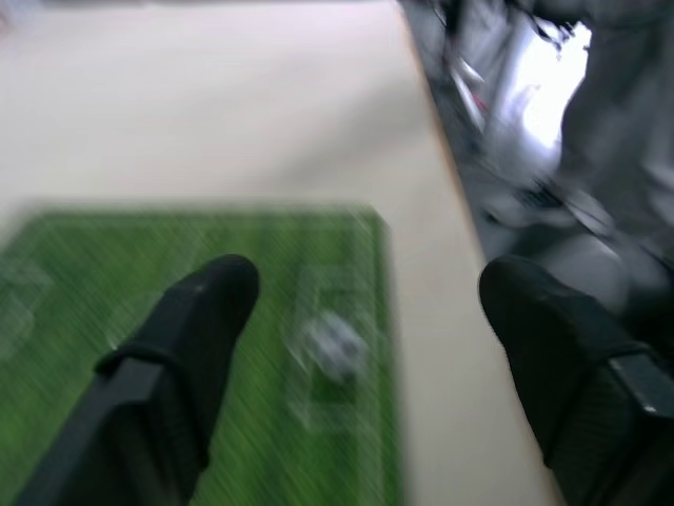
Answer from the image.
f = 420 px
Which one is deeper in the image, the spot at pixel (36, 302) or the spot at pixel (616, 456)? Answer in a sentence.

That would be the spot at pixel (36, 302).

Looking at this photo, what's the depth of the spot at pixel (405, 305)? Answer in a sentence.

I'd say 206mm.

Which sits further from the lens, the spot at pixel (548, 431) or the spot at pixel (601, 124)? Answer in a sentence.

The spot at pixel (601, 124), it's more distant.

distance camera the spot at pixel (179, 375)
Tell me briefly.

Roughly 71mm.

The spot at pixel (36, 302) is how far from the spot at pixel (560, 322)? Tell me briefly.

Somewhere around 256mm.

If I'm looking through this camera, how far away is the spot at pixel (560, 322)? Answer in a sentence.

The spot at pixel (560, 322) sits about 74mm away.

